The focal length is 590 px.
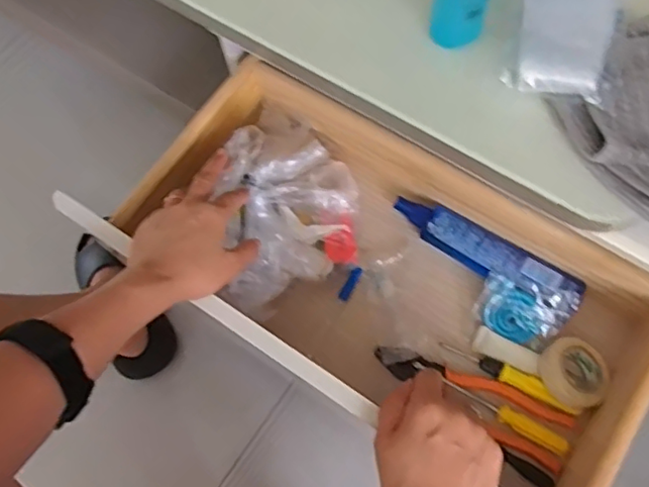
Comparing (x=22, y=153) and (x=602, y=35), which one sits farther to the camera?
(x=22, y=153)

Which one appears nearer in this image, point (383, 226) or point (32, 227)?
point (383, 226)

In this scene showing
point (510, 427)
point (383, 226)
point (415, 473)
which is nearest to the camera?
point (415, 473)

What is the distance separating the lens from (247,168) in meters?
0.57

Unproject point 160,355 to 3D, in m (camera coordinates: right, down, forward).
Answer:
(-0.231, 0.158, 0.839)

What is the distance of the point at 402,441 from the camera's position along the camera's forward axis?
0.41m

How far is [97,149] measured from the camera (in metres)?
1.39

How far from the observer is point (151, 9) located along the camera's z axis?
1.23 metres

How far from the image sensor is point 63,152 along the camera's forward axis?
4.432 feet

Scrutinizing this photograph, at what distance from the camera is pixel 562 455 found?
1.787 ft

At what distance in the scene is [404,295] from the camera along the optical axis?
2.025 feet

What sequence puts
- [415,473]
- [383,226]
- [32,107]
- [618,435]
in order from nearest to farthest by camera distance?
1. [415,473]
2. [618,435]
3. [383,226]
4. [32,107]

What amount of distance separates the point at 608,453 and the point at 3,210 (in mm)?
1230

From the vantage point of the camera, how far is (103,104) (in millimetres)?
1338

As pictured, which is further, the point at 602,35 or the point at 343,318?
the point at 343,318

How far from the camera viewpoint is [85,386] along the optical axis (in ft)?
1.32

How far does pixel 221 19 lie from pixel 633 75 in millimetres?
383

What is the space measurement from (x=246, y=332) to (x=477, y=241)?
26.0 centimetres

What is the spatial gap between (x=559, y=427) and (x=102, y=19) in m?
1.12

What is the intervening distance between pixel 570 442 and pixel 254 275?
33.6cm

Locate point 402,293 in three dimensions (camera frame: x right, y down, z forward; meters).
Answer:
(0.082, 0.053, 0.620)

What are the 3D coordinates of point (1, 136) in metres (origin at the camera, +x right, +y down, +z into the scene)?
(-0.658, -0.217, 1.211)

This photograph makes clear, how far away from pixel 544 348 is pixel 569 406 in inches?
2.30
